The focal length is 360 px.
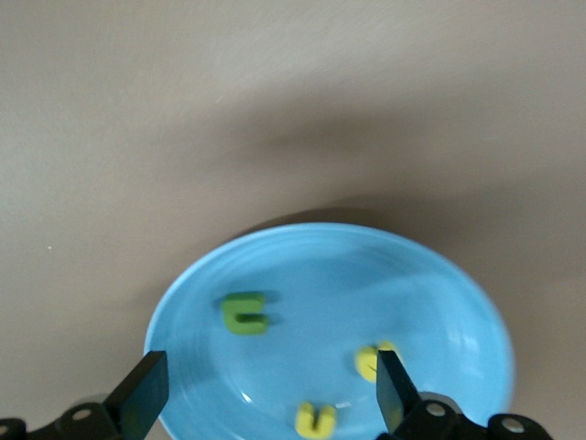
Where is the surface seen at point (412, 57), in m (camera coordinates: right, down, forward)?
(0.052, -0.074, 0.157)

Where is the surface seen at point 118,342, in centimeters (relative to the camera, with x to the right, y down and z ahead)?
(-11.2, 7.5, 22.2)

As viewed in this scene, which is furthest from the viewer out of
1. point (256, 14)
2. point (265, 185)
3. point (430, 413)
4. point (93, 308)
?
point (93, 308)

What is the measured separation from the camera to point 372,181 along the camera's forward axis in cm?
17.6

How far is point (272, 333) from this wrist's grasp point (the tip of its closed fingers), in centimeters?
4.1

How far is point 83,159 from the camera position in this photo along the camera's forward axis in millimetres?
182

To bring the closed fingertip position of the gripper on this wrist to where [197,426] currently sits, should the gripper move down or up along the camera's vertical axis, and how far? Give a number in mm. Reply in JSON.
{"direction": "down", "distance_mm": 63}

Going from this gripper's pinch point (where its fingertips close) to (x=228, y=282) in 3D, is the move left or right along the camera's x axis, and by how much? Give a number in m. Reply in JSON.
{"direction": "left", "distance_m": 0.026}

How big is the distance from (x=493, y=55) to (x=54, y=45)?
0.654 feet

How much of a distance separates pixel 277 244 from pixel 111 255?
0.099 metres

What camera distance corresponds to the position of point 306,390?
0.716 ft

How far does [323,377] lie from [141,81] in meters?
0.190

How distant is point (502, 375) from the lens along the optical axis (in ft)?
0.601

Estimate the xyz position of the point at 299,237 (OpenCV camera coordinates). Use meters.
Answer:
(0.002, 0.007, 0.172)

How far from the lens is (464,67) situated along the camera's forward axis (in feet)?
0.514

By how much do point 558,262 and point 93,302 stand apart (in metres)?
0.264

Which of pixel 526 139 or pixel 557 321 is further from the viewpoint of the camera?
pixel 557 321

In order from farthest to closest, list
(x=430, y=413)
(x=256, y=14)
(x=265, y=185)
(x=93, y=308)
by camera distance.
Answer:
(x=93, y=308)
(x=265, y=185)
(x=256, y=14)
(x=430, y=413)

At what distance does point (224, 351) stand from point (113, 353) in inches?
3.01

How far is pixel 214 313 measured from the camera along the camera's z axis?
0.199 meters

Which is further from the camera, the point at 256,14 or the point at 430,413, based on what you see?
the point at 256,14

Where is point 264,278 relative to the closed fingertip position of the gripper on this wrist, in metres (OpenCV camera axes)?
(-0.007, -0.033, 0.026)

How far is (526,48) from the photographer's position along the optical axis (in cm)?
15.3

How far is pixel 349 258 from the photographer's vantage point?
18.1 centimetres

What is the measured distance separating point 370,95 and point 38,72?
158mm

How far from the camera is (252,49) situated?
159 millimetres

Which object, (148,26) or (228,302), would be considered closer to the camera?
(148,26)
